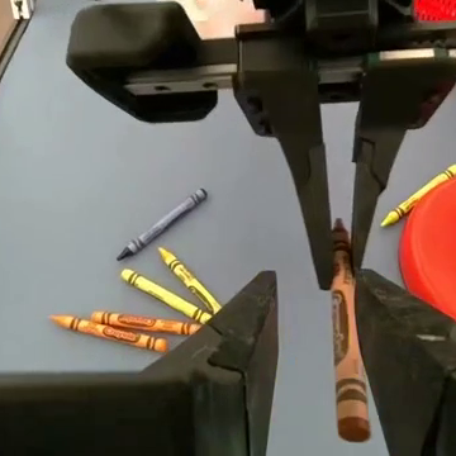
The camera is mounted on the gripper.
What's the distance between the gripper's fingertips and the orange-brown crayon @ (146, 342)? 214 mm
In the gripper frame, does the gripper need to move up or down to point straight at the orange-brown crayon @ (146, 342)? down
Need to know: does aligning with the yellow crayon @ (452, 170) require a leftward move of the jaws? no
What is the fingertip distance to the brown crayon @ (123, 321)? 228 mm
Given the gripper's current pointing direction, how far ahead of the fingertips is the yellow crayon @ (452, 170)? 252 mm
